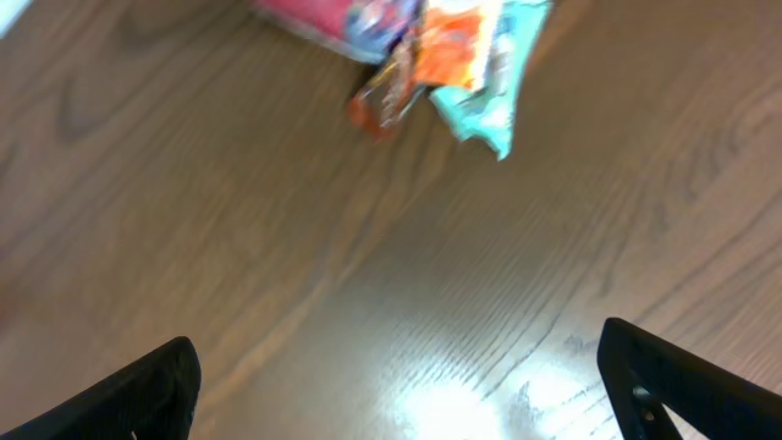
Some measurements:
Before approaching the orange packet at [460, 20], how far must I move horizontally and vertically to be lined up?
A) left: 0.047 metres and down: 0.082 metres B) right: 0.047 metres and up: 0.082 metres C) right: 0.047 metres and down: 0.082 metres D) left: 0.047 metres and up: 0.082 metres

B

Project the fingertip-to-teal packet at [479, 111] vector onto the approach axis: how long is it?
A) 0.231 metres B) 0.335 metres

A

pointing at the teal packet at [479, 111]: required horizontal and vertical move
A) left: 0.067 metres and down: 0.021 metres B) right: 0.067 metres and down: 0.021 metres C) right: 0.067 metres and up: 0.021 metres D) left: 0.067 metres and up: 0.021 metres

C

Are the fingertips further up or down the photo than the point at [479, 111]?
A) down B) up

A

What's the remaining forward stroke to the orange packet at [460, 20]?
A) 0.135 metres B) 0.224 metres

B

